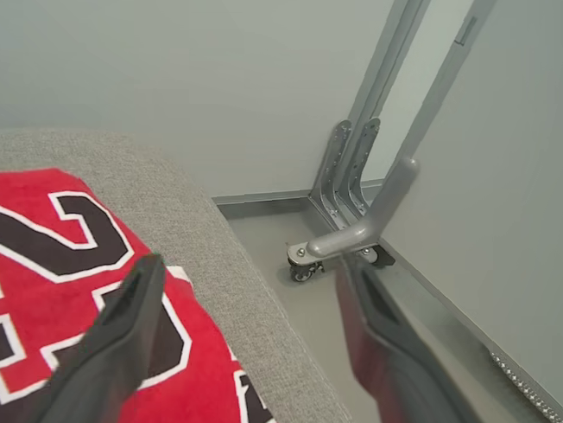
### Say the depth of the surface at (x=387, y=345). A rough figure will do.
79 millimetres

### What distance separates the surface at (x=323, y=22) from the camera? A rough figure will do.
682 millimetres

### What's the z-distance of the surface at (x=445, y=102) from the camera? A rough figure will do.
671 millimetres

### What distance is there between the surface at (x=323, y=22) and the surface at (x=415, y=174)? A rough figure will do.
283 millimetres

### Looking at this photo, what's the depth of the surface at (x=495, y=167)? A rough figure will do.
616 millimetres

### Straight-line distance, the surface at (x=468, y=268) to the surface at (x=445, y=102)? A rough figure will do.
253 millimetres

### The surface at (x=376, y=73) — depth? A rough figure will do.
786 millimetres

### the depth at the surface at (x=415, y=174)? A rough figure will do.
722 millimetres

